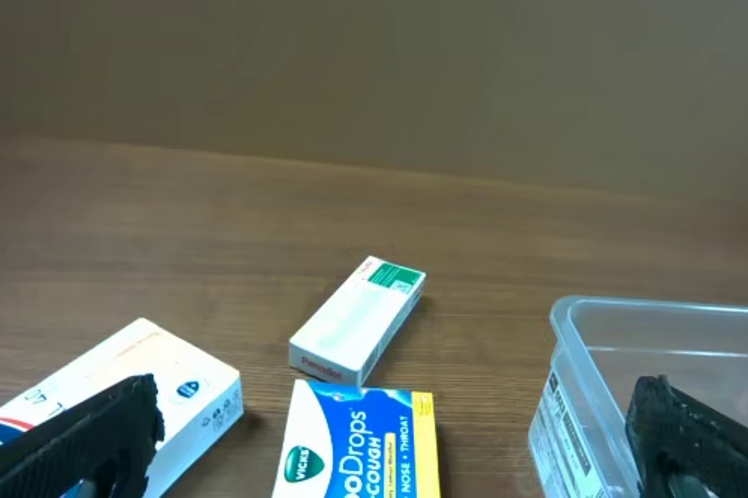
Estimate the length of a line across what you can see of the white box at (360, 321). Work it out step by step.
Real size ≈ 5.0 cm
Endpoints: (328, 299), (388, 340)
Size in pixels = √((388 - 328)² + (340 - 299)²) = 73 px
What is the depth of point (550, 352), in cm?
36.3
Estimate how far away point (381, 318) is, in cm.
33.3
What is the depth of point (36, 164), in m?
0.510
